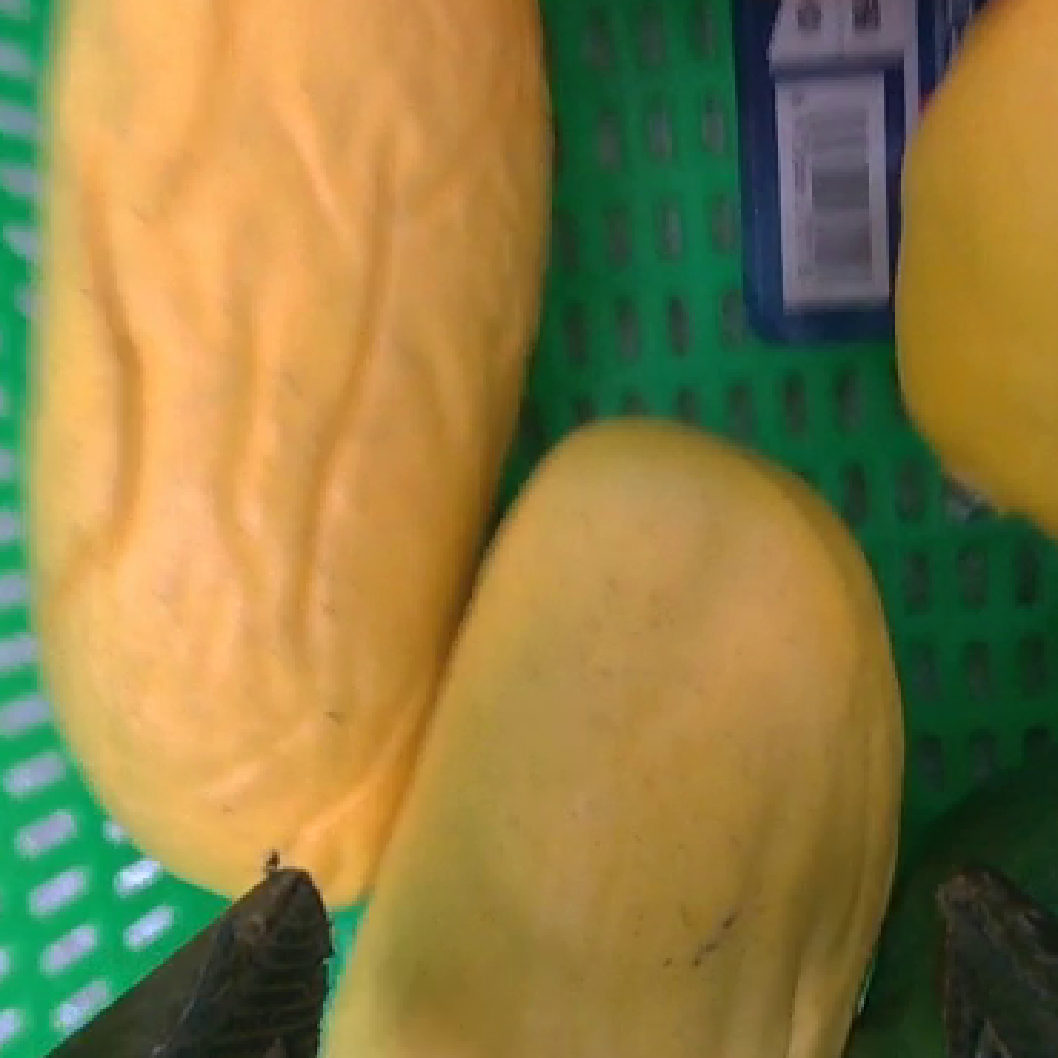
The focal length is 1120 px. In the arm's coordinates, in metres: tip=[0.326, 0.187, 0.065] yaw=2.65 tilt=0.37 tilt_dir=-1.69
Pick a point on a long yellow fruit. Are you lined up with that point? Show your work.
Long yellow fruit: pixel (641, 773)
Spot straight below the gripper: (632, 928)
Error right in the picture ≈ 0.001 m
Error up in the picture ≈ 0.013 m
Picture right, in the arm's axes = (cos(yaw), sin(yaw)) = (cos(2.65), sin(2.65)) = (-0.882, 0.472)
Picture up, in the arm's axes = (-sin(yaw), cos(yaw)) = (-0.472, -0.882)
Move = error right × picture right + error up × picture up = 0.001 × (-0.882, 0.472) + 0.013 × (-0.472, -0.882) = (-0.007, -0.011) m
Target = tip + move = (0.326, 0.187) + (-0.007, -0.011) = (0.319, 0.176) m
Length of the move = √((-0.007)² + (-0.011)²) = 0.013 m
Lined up (within 0.02 m)? 0.013 < 0.02, so yes
